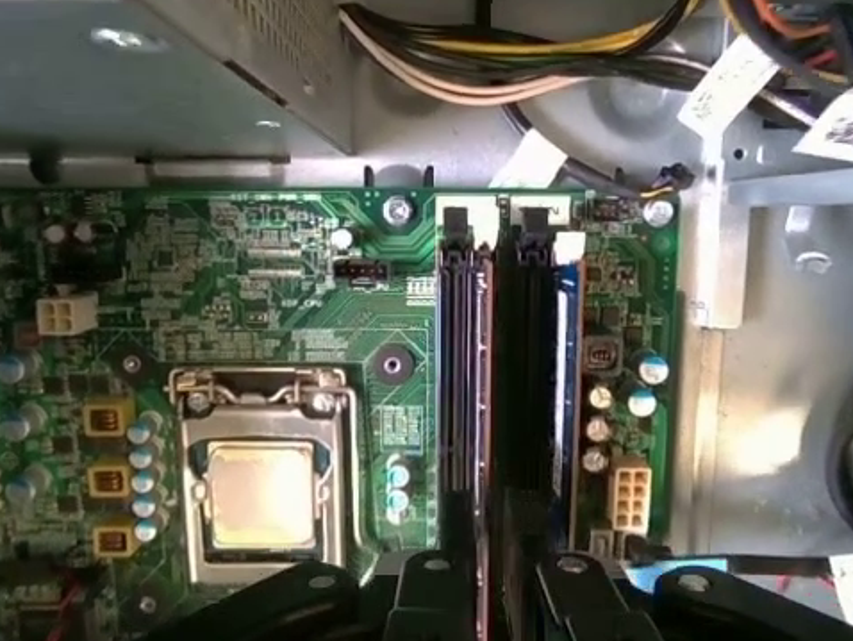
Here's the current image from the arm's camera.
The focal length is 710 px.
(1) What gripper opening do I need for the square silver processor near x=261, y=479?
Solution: 31 millimeters.
